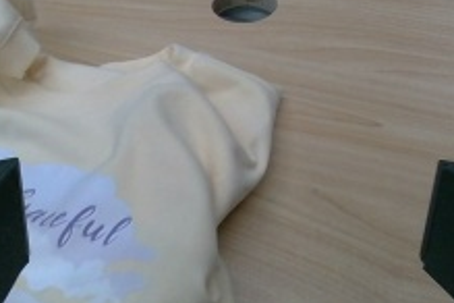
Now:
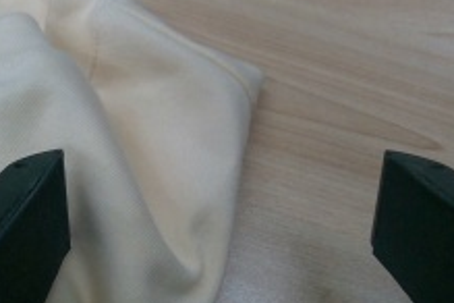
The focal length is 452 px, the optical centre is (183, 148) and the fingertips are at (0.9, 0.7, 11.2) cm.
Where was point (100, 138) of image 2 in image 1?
[208, 108]
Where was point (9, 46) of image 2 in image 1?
[157, 74]
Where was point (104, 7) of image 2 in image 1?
[198, 59]
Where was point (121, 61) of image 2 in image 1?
[209, 83]
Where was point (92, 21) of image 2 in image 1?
[192, 66]
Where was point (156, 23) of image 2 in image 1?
[225, 65]
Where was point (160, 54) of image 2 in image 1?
[229, 78]
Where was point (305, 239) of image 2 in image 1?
[306, 169]
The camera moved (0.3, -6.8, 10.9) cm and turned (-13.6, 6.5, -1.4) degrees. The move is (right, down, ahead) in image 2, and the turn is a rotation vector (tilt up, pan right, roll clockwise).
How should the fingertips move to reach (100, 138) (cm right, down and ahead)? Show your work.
Same point in image 1: (208, 108)
Lens distortion: small
Without the rotation = (208, 108) rotated by (13.6, -6.5, 1.4) degrees = (159, -5)
Parallax in y = -5 - 138 = -143 px
Pixels from centre = -5 - 148 = -153 px
Depth = (focal length · move down - pixels from centre · move ahead) / parallax = (452 · (-6.8) - (-153) · 10.9) / (-143) = (-3073.6 - (-1667.7)) / (-143) = -1405.9 / (-143) = 9.8 cm
Right of the camera = (x - centre x) · depth / focal length = (100 - 183) · 9.8 / 452 = -1.8 cm
Down from the camera = (y - centre y) · depth / focal length = (138 - 148) · 9.8 / 452 = -0.2 cm
From the fingertips = (right, down, depth) - fingertips = (-1.8, -0.2, 9.8) - (0.9, 0.7, 11.2) = (-2.7, -0.9, -1.4) cm
Between the fingers? maybe
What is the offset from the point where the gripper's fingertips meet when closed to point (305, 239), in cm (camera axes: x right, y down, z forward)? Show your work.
Same point in image 1: (306, 169)
Lens distortion: small
Without the rotation = (306, 169) rotated by (13.6, -6.5, 1.4) degrees = (254, 64)
Parallax in y = 64 - 239 = -175 px
Pixels from centre = 64 - 148 = -84 px
Depth = (focal length · move down - pixels from centre · move ahead) / parallax = (452 · (-6.8) - (-84) · 10.9) / (-175) = (-3073.6 - (-915.6)) / (-175) = -2158 / (-175) = 12.3 cm
Right of the camera = (x - centre x) · depth / focal length = (305 - 183) · 12.3 / 452 = 3.3 cm
Down from the camera = (y - centre y) · depth / focal length = (239 - 148) · 12.3 / 452 = 2.5 cm
From the fingertips = (right, down, depth) - fingertips = (3.3, 2.5, 12.3) - (0.9, 0.7, 11.2) = (2.4, 1.8, 1.1) cm
Between the fingers? no
